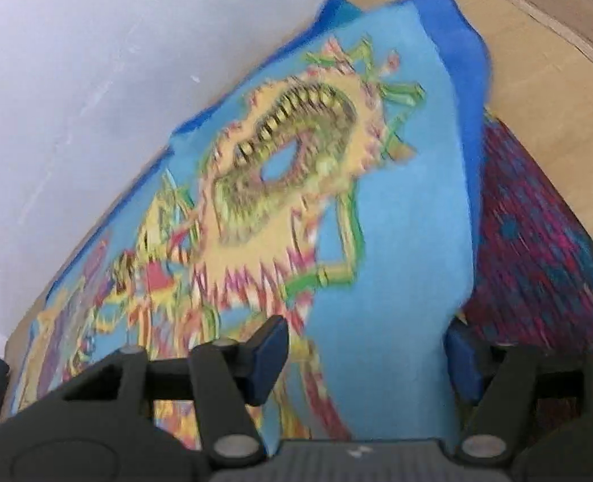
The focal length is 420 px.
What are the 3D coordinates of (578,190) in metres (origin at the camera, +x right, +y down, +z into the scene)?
(0.097, -0.019, 0.123)

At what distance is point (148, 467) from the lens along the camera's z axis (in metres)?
0.055

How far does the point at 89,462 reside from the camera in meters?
0.055

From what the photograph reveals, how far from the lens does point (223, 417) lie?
0.071 m

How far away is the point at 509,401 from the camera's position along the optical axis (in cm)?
6.7

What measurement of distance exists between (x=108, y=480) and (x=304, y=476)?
0.030 meters

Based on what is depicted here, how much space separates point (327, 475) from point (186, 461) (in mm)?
22

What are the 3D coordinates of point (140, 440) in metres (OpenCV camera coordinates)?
(-0.027, 0.032, 0.061)

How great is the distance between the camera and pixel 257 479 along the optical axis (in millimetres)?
55

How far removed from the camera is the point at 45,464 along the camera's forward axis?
0.173 ft

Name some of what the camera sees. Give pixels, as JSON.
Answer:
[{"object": "blue garment", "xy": [395, 236]}, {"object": "purple patterned cloth", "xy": [537, 247]}]

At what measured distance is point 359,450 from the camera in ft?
0.195

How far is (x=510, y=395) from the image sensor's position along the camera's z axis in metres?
0.069
